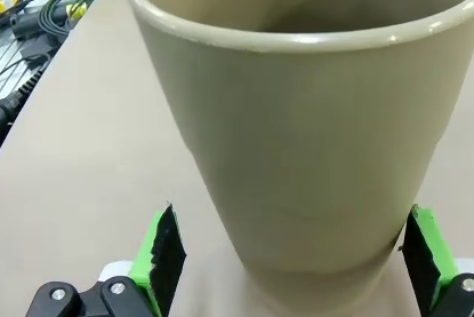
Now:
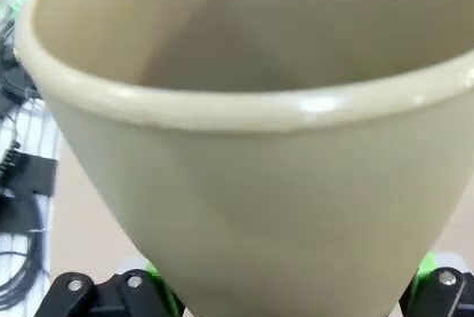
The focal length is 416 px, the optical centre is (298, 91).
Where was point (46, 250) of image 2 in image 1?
hidden
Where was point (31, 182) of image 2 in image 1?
hidden
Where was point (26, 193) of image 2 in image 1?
hidden
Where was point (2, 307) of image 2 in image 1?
out of view
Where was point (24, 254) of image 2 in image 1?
hidden
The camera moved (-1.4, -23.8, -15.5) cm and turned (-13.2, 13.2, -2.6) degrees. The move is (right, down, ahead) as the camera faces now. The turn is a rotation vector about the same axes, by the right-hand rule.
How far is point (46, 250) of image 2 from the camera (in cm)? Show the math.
Match in image 1: hidden, so can't triangulate
Depth by eye ≈ 49.8 cm
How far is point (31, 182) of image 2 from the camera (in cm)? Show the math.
Match in image 1: hidden, so can't triangulate
Depth by eye ≈ 54.4 cm
